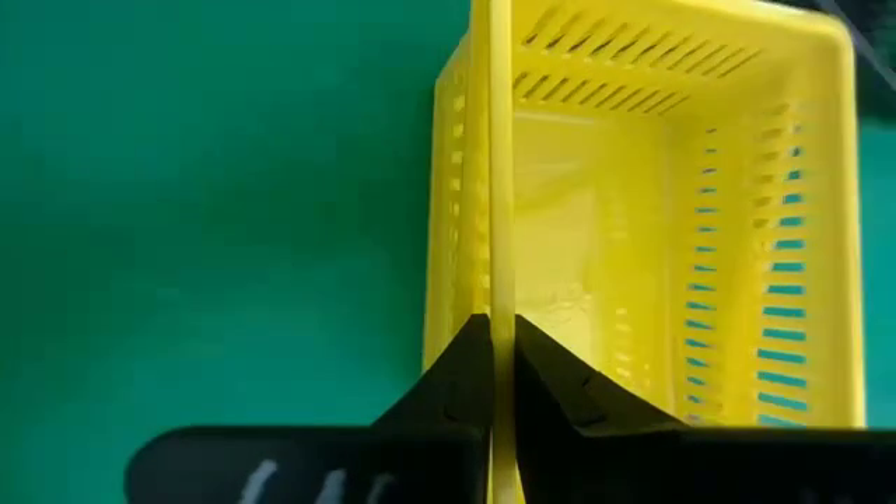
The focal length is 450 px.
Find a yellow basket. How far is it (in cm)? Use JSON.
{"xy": [646, 207], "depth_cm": 17.1}
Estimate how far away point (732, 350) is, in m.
0.152
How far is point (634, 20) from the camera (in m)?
0.118
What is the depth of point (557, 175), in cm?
16.1
